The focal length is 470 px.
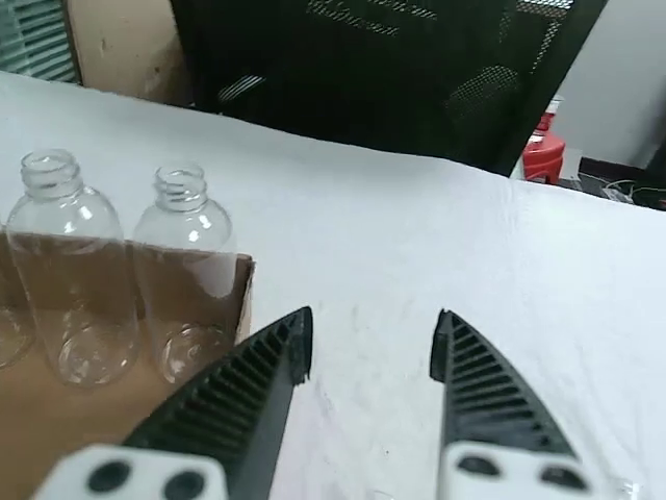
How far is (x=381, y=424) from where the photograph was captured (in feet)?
0.762

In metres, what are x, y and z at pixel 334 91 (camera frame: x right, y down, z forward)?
(-0.011, -0.188, 0.556)

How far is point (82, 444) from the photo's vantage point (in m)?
0.207

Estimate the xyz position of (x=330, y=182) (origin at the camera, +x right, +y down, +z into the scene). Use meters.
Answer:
(-0.011, -0.057, 0.399)

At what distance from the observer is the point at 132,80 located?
47.15 inches

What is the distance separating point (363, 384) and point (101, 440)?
0.125m

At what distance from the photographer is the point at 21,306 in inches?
9.90

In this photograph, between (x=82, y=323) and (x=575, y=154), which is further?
(x=575, y=154)

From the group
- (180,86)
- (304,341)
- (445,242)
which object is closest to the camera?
(304,341)

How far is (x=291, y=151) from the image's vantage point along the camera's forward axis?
16.95 inches

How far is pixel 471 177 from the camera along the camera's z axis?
432 mm

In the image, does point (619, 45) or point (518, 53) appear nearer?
point (518, 53)

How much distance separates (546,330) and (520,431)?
0.232 m

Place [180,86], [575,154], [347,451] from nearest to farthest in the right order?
[347,451]
[180,86]
[575,154]

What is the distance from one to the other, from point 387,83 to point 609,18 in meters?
1.532

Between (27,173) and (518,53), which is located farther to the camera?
(518,53)

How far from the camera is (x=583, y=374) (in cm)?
27.2

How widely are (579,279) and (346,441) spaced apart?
216 mm

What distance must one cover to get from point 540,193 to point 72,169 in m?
0.374

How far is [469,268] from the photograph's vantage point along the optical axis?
334mm

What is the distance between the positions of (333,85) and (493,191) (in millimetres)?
242

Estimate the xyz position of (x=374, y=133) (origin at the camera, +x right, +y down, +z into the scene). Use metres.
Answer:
(0.038, -0.145, 0.583)

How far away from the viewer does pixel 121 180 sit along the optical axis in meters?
0.364
